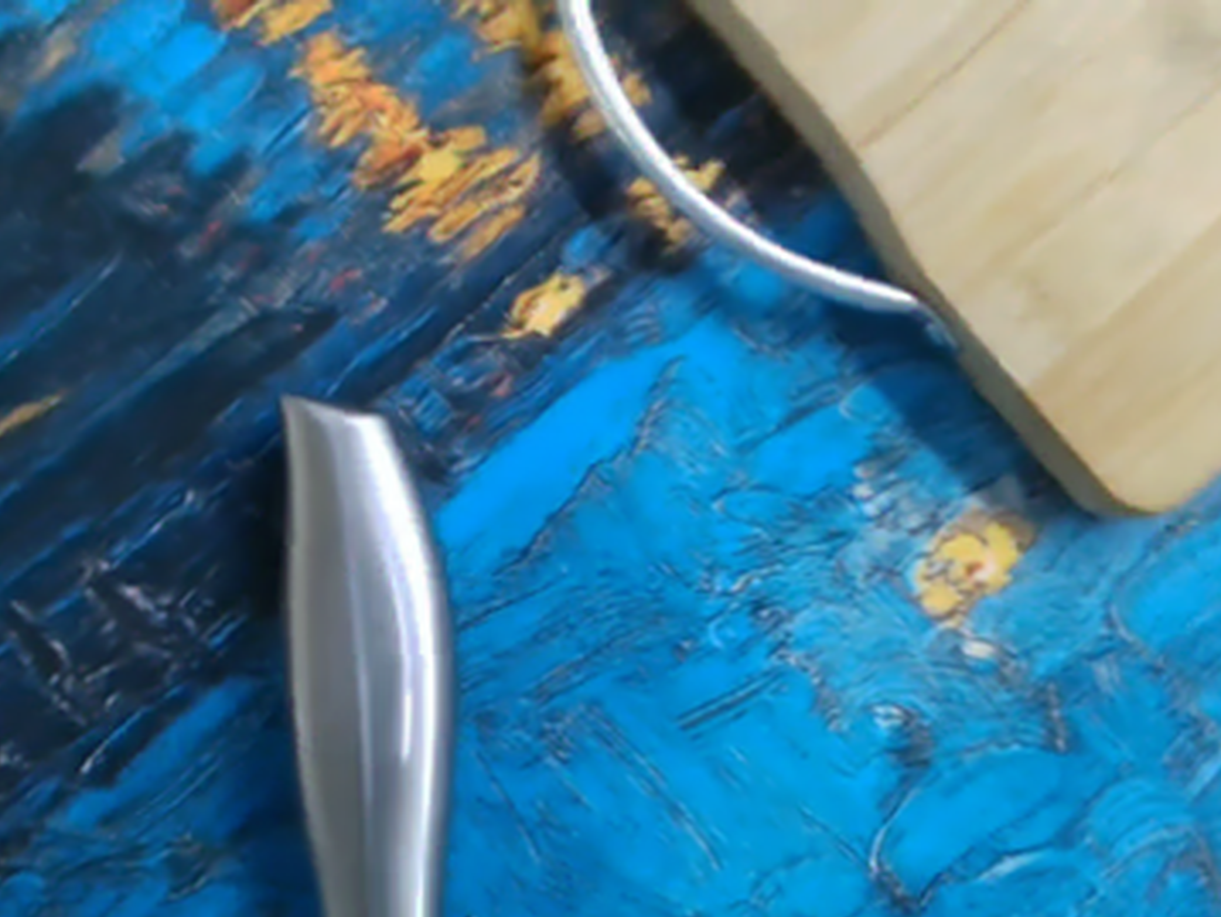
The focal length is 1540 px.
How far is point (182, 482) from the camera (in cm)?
29.9
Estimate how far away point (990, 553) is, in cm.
31.0
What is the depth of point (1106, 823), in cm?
31.1
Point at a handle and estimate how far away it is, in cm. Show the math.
Location: (370, 700)
Opposite edges: (291, 717), (451, 717)
Apparent span = 451 − 291 = 160 px
Physical span ≈ 3.0 cm
Distance from the camera = focal length × physical span / apparent span = 1540 × 3.0 / 160 = 28.9 cm
